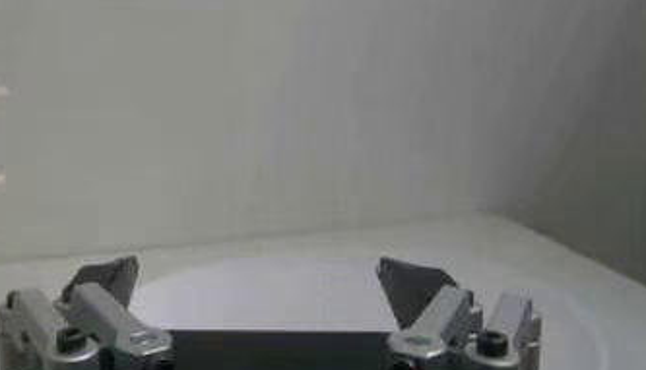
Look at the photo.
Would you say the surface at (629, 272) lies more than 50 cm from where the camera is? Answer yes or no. Yes
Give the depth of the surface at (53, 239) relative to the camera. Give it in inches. 27.5
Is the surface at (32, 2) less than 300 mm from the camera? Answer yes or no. No
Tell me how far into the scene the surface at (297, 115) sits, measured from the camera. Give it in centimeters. 73.1
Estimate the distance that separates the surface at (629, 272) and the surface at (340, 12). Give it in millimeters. 487
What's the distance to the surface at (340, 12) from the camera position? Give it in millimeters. 718
